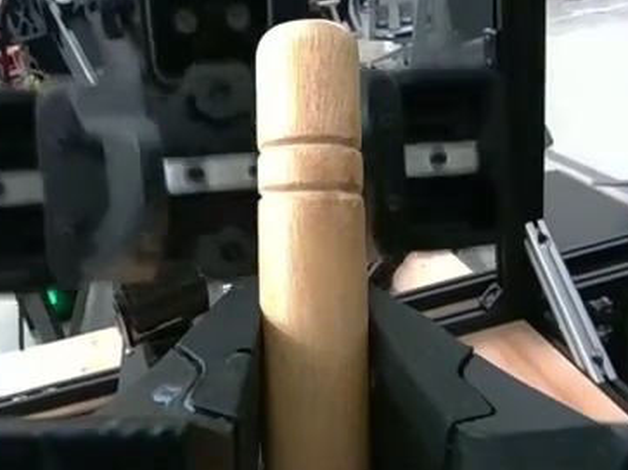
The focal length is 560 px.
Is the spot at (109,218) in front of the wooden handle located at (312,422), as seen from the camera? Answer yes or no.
No.
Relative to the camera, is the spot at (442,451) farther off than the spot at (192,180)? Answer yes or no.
No.
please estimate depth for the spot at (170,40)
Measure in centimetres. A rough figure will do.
19 centimeters.
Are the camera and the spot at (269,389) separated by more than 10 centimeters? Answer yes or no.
No.
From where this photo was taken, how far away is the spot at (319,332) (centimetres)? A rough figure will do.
8 centimeters.
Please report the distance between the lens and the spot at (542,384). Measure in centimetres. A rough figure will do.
53 centimeters.
